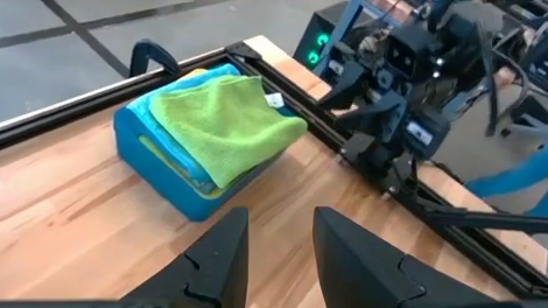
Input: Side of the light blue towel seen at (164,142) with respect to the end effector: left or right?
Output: left
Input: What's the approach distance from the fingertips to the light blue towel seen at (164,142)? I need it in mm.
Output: 368
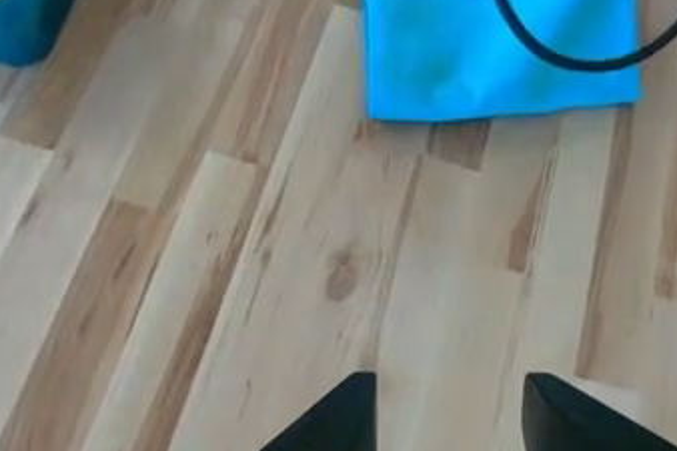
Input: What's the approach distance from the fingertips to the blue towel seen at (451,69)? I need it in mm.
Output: 377
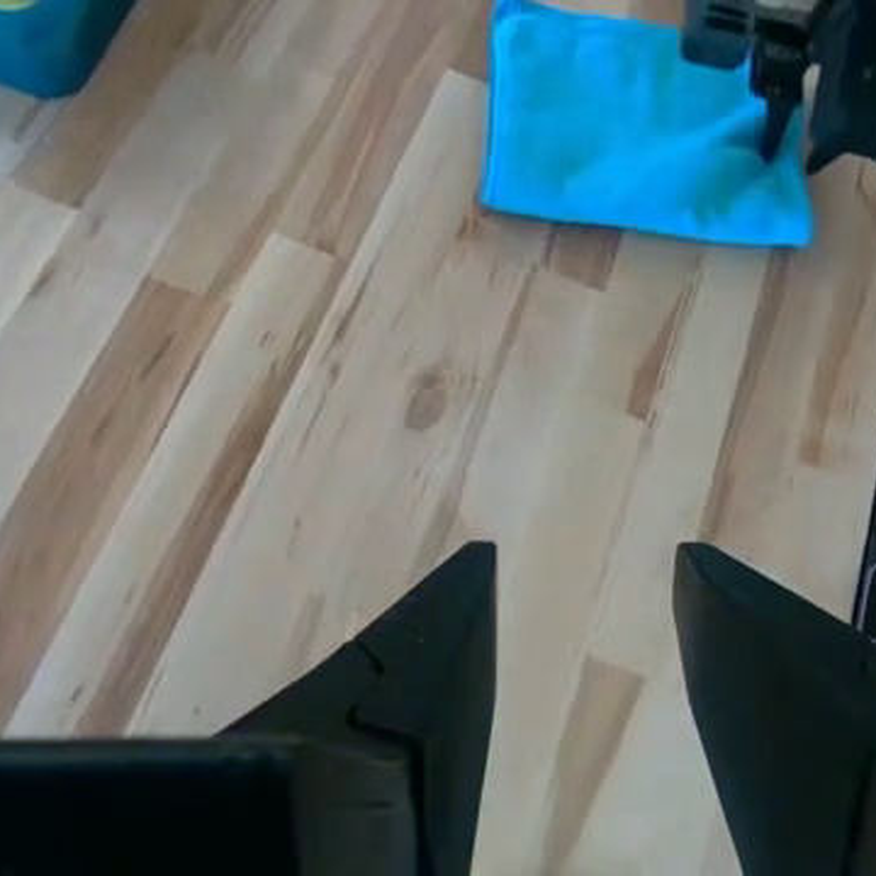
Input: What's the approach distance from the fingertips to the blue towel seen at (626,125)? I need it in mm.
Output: 405
